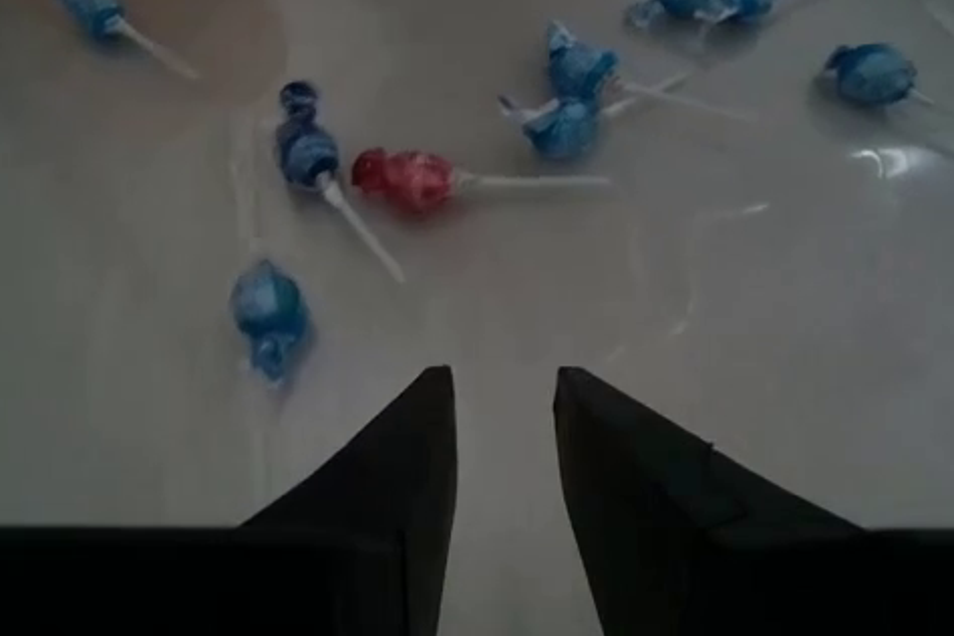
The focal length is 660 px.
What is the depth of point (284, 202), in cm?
21.8
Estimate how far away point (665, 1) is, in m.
0.269
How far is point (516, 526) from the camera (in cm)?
15.8
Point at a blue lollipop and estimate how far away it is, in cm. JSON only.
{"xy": [95, 7], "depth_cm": 25.9}
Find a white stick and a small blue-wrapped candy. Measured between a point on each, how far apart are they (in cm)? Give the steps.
White stick: pixel (333, 194), depth ≈ 20.5 cm
Small blue-wrapped candy: pixel (270, 310), depth ≈ 17.6 cm
Offset across the image ≈ 3.7 cm
Depth offset = 20.5 − 17.6 = 2.9 cm
Total distance = √(offset across the image² + depth offset²) = √(3.7² + 2.9²) = 4.7 cm
